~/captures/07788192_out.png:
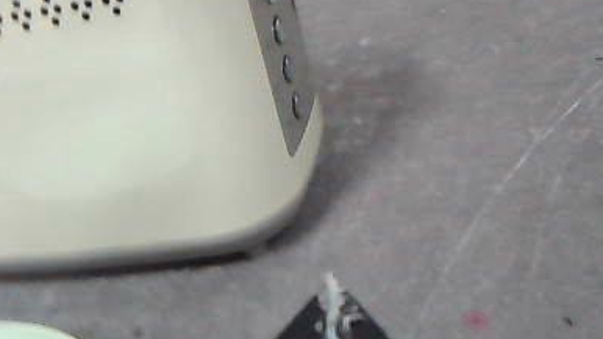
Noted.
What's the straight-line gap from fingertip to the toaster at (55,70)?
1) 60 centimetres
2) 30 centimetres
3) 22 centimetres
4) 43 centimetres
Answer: 3
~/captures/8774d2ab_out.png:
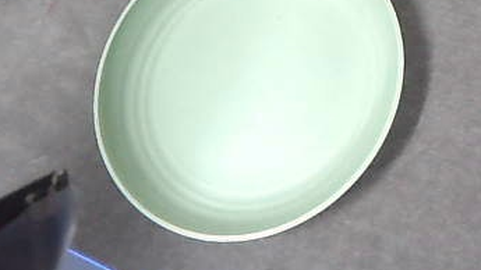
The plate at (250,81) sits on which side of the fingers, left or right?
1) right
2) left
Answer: 2
